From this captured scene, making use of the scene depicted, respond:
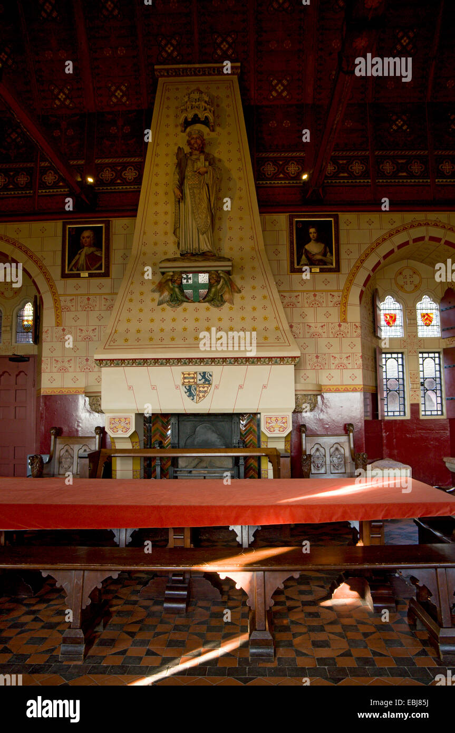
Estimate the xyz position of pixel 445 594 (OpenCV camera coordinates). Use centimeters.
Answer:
(149, 155, 323)

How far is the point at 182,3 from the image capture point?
8.46 meters

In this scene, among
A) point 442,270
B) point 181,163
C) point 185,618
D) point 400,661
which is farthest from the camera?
point 442,270

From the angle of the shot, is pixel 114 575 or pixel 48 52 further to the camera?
pixel 48 52

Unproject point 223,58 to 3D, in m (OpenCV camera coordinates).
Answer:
(-0.07, -5.74, 8.85)

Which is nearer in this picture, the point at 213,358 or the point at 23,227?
the point at 213,358

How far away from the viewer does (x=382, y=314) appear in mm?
10242

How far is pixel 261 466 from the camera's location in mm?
7836

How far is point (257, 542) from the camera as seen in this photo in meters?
5.48

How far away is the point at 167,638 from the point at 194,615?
465 mm

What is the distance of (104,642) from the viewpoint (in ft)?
11.3

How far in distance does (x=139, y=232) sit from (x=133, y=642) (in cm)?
646

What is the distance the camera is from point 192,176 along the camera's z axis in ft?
26.1

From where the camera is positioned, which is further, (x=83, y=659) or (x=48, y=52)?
(x=48, y=52)

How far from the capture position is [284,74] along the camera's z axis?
29.3 ft

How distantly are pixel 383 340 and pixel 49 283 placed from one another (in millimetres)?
6840

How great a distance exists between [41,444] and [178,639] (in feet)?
19.5

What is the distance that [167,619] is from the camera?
3.84m

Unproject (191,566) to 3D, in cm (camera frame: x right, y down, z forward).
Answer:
(-24, 135, 321)

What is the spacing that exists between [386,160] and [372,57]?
5.91 ft

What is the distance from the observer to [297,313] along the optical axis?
8.65 meters

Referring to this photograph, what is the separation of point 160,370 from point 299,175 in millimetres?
4627

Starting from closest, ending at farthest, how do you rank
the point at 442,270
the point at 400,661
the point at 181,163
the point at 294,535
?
the point at 400,661, the point at 294,535, the point at 181,163, the point at 442,270
